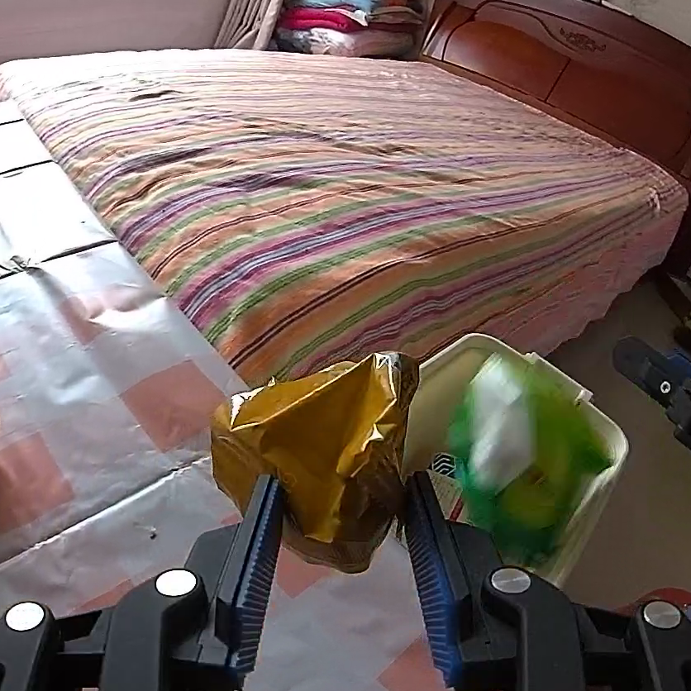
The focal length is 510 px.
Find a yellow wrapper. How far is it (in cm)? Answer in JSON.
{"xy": [331, 432], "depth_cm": 11.9}
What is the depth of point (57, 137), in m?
0.618
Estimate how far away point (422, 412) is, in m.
0.390
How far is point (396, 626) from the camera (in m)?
0.221
